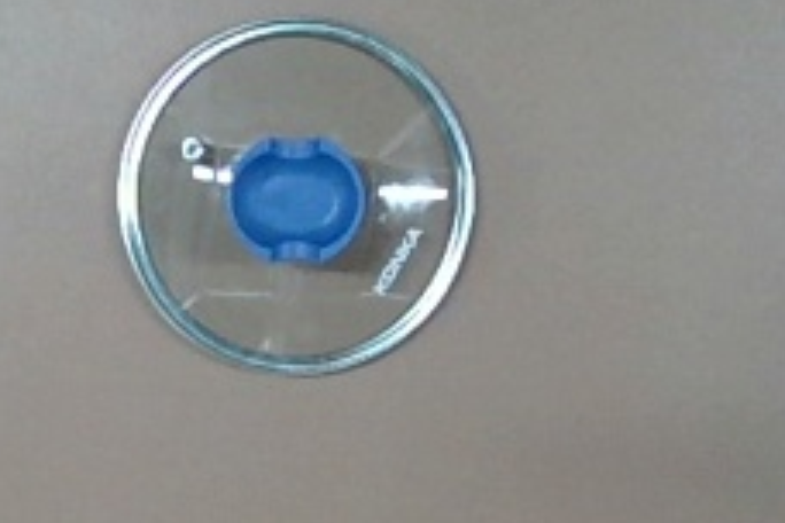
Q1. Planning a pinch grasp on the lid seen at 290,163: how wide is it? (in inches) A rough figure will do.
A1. 7 in

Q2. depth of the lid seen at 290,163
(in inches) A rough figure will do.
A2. 23 in

